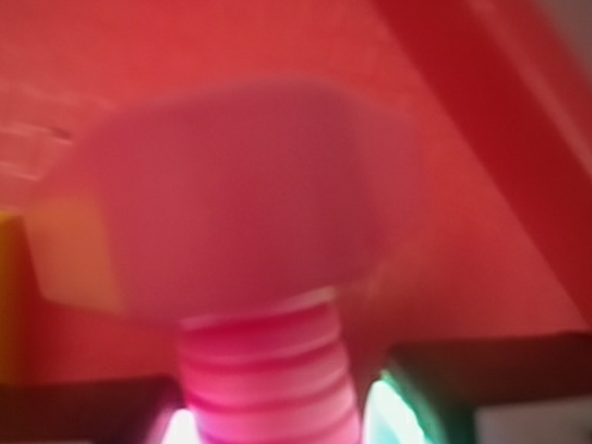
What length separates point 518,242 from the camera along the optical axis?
0.10 metres

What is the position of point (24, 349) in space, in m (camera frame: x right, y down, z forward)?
(-0.052, 0.025, 0.093)

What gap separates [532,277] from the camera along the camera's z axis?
99 millimetres

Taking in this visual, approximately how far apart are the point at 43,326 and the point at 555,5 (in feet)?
0.39

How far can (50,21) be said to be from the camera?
0.322 feet

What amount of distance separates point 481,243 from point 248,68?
0.06 meters

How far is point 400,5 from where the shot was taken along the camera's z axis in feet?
0.33

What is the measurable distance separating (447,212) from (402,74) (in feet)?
0.10

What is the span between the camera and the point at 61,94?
0.317ft

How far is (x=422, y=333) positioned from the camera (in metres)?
0.10

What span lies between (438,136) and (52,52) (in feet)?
0.26

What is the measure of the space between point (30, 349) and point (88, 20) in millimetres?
66

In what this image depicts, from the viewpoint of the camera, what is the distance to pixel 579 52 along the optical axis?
0.323 ft

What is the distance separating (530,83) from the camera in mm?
92

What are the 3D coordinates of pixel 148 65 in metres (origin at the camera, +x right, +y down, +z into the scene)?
(-0.029, -0.031, 0.098)

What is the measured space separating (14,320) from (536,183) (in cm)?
10.3

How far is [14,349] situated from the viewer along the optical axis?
8.9 centimetres

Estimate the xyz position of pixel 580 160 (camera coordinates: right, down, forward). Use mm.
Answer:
(53, -11, 92)
